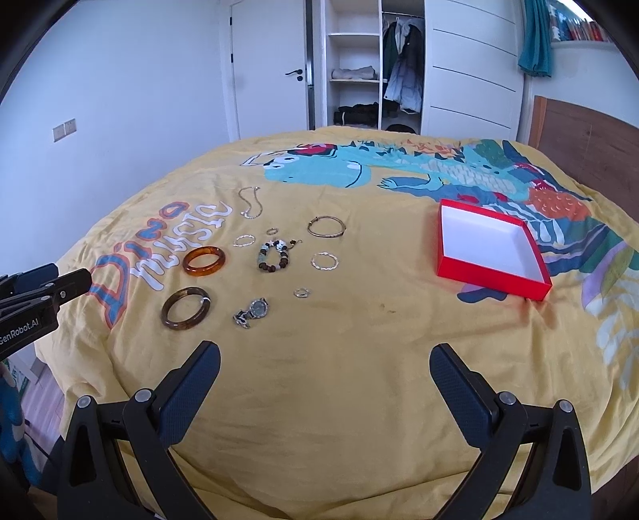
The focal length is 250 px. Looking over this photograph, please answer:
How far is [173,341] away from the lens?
0.842 ft

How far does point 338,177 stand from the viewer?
25.12 inches

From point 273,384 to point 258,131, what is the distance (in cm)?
246.1

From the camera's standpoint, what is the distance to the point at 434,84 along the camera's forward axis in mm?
1122

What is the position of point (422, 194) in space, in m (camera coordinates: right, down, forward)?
(0.239, -0.193, 0.550)

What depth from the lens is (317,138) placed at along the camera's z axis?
3.434 ft

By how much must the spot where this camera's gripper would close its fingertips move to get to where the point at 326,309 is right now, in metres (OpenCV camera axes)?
(0.000, 0.009, 0.174)

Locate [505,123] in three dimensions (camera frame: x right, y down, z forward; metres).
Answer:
(1.251, -1.037, 1.131)

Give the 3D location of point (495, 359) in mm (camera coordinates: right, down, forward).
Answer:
(203, 103, 228)

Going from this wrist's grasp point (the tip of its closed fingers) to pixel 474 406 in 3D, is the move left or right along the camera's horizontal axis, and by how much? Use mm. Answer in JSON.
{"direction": "right", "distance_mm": 48}

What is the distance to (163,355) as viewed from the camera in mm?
240

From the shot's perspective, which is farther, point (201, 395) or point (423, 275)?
point (423, 275)

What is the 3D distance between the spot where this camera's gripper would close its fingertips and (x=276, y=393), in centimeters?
13.1

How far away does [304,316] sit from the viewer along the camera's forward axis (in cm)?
29.6

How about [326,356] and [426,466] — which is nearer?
[426,466]

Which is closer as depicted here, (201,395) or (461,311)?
(201,395)

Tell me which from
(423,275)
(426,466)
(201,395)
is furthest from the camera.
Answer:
(423,275)

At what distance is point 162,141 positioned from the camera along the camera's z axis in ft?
4.517

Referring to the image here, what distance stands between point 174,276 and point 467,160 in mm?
1090

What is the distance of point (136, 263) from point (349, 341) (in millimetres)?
406

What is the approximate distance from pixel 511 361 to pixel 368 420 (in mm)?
191

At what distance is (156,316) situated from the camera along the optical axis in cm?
28.4

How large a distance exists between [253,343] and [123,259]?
0.370m

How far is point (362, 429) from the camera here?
191mm

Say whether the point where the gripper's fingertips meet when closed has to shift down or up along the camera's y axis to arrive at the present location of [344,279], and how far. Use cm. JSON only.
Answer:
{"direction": "up", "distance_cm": 2.8}

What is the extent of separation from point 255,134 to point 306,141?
1.473 meters

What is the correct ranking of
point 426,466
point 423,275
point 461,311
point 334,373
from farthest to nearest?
1. point 423,275
2. point 461,311
3. point 334,373
4. point 426,466
